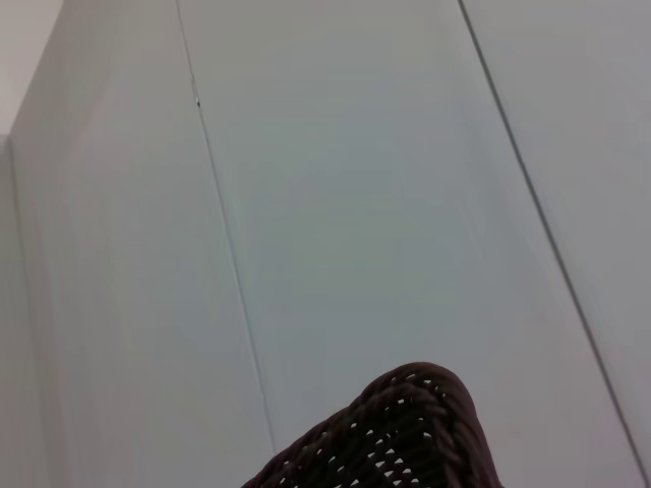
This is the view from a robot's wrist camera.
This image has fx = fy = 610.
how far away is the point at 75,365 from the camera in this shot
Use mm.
Somewhere near 1112 mm.
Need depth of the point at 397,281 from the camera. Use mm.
Maybe 543 mm.
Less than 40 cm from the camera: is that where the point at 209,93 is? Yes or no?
no
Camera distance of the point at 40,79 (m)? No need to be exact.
About 1.26 m.
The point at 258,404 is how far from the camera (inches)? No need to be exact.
The point at 258,404 sits about 27 in away.
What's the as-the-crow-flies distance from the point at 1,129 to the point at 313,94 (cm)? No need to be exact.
About 105 cm apart.
